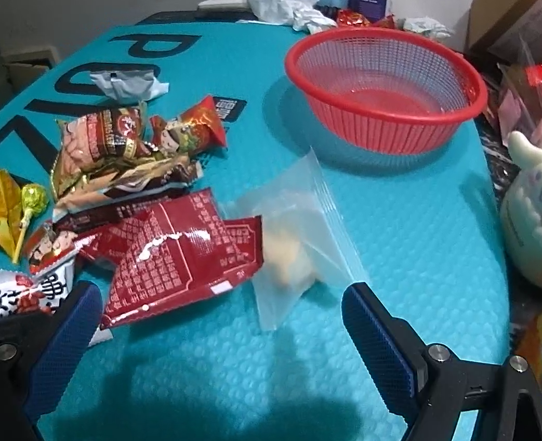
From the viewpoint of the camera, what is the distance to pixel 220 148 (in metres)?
0.259

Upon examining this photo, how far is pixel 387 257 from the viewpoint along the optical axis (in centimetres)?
19.6

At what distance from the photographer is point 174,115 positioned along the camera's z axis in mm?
289

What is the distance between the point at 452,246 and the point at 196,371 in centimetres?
17.8

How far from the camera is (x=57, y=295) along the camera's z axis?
0.146 meters

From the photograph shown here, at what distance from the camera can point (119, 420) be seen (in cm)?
13.4

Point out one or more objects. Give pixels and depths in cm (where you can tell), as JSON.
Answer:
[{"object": "red packet", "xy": [176, 260], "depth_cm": 13.2}, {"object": "red basket", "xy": [384, 88], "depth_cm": 31.1}, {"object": "lollipop", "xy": [34, 203], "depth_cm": 20.0}, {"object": "mat", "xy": [410, 233], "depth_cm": 20.5}, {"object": "clear bag", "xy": [295, 239]}]

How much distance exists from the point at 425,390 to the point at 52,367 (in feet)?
0.316

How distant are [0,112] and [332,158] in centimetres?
43.8

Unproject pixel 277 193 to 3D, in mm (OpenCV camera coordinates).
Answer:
(4, -15, 180)

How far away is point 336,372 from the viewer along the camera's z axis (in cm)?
15.5

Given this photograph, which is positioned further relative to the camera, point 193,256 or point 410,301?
point 410,301

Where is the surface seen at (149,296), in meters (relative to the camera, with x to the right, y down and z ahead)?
(-0.050, 0.033, 0.125)

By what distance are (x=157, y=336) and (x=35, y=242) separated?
106 mm

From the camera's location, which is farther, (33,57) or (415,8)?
(33,57)

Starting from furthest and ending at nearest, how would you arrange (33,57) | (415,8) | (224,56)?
(33,57)
(415,8)
(224,56)

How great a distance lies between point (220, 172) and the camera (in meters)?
0.243

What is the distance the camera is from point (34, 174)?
0.243 metres
